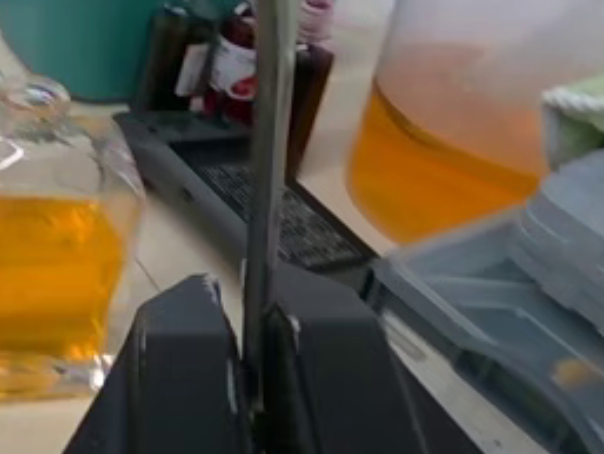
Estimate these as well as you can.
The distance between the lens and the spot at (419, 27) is 53 cm.
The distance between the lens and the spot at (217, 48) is 56 cm.
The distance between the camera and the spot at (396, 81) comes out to 55 cm.
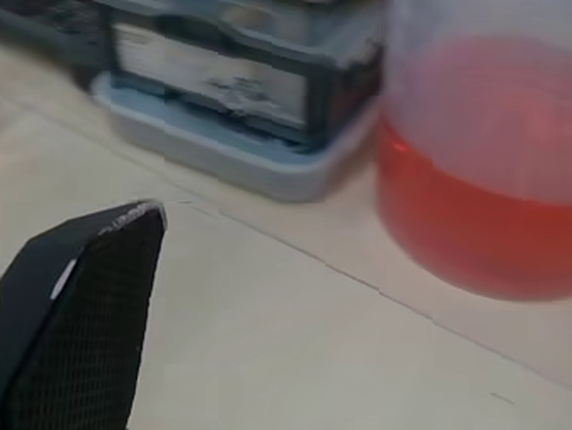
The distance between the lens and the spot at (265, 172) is 39 cm.
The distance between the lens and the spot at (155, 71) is 42 cm.
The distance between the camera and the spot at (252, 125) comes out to 40 cm.
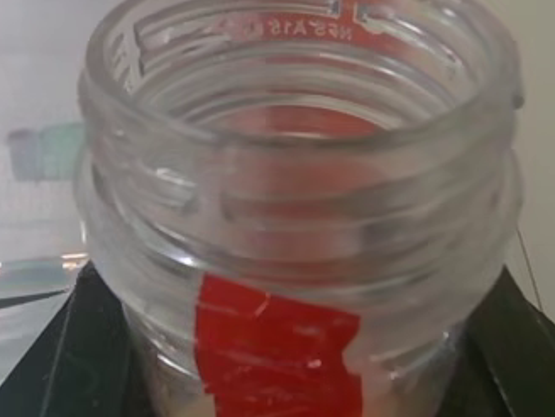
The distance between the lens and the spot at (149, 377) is 7 cm.
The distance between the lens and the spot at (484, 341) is 7 cm.
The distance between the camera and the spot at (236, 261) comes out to 6 cm.
